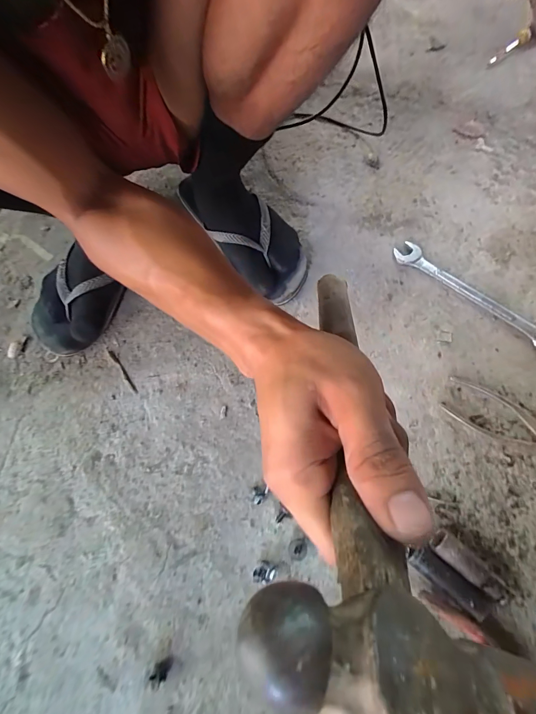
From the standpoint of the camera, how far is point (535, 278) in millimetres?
447

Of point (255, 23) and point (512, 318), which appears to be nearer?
point (255, 23)

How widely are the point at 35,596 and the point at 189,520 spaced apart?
0.17 metres

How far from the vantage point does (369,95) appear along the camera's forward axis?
0.60 metres

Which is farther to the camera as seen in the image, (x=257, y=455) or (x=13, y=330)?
(x=13, y=330)

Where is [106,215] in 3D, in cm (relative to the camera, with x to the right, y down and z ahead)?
(-12.5, -11.0, 25.3)

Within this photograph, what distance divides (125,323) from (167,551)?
0.949ft

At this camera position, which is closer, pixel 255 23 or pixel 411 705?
pixel 411 705

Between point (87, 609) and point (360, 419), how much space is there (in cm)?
38.0

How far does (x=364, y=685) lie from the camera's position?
77mm

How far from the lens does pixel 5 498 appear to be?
0.37m

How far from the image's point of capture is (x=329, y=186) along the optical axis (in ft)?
1.72

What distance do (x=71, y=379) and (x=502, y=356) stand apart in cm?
55.6

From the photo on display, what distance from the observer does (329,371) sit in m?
0.14

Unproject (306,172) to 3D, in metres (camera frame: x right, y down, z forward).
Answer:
(0.063, -0.304, 0.534)

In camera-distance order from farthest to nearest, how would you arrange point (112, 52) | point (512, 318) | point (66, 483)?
point (512, 318) > point (66, 483) > point (112, 52)

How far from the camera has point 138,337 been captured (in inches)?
17.45

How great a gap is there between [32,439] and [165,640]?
0.27 m

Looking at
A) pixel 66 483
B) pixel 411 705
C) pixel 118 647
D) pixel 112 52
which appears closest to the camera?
pixel 411 705

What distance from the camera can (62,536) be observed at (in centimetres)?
35.5

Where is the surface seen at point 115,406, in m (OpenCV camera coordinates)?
(-0.191, 0.063, 0.408)

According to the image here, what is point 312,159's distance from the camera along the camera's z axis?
54.7cm

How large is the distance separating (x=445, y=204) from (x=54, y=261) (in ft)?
1.96
